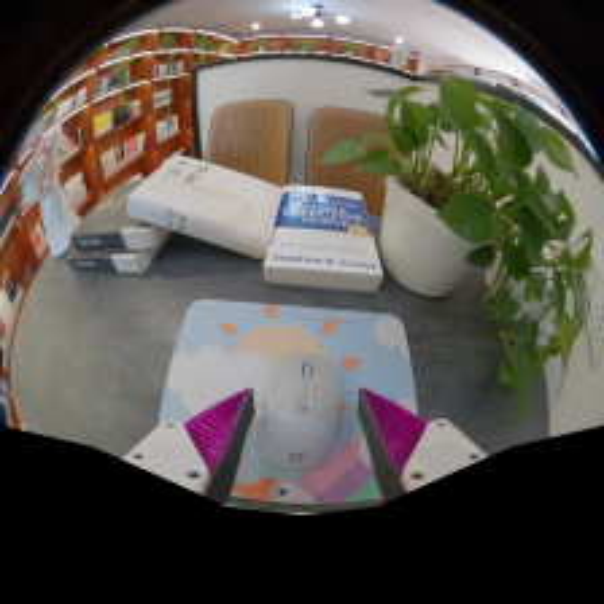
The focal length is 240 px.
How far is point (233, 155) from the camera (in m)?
0.942
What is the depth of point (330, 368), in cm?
20.2
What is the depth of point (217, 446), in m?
0.087
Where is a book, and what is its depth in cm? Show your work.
Position in the image: (322, 238)
Endpoints: (273, 233), (372, 242)
Size in pixels = sqrt((372 - 273)^2 + (242 - 233)^2) = 99 px
Real size ≈ 13.4 cm
Depth = focal length * real size / size in pixels = 240 * 13.4 / 99 = 32.5 cm
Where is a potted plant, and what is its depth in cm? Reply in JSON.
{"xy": [486, 214], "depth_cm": 11.7}
